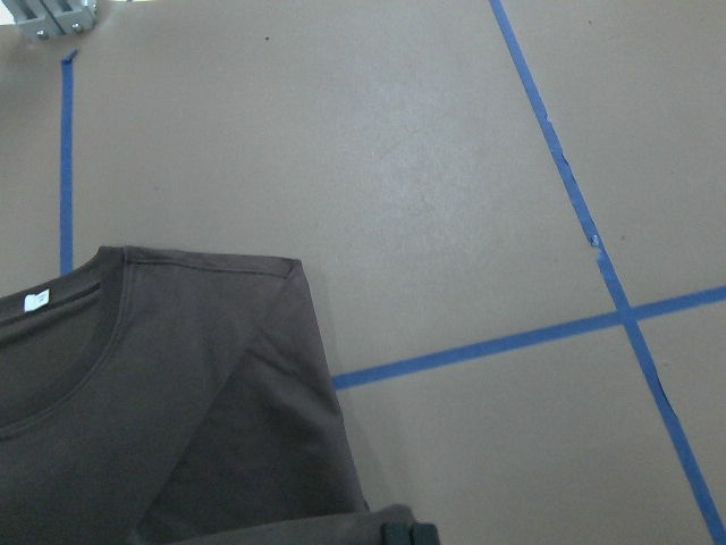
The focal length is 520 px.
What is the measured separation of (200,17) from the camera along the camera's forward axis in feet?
1.639

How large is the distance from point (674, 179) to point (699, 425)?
18.7 cm

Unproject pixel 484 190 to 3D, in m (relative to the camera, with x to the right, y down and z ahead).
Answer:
(0.095, -0.064, 0.415)

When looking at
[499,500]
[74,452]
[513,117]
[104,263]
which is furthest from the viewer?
[513,117]

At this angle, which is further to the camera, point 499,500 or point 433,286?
point 433,286

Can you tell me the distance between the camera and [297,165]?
0.431 metres

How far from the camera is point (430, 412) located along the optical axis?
352 millimetres

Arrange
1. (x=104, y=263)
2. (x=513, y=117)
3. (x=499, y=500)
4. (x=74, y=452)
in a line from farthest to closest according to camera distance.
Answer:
(x=513, y=117), (x=104, y=263), (x=74, y=452), (x=499, y=500)

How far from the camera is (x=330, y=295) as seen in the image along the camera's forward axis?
0.386 m

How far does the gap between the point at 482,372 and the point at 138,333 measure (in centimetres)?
24.7

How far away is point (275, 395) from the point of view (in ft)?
1.177

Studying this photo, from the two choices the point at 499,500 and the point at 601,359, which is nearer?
the point at 499,500

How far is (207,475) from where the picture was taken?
1.123 feet

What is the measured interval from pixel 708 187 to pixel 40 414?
520 mm

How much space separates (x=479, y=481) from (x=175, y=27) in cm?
47.2

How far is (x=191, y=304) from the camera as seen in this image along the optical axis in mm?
388

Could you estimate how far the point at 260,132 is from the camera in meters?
0.446

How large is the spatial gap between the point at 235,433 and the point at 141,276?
142 mm

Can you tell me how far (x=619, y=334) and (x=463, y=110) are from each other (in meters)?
0.218

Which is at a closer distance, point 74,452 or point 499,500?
point 499,500

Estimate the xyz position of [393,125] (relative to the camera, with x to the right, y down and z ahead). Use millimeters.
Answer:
(24, -123, 443)

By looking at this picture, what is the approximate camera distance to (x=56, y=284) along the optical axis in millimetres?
399

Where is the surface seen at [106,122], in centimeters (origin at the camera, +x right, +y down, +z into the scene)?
(-22.5, -13.0, 45.7)
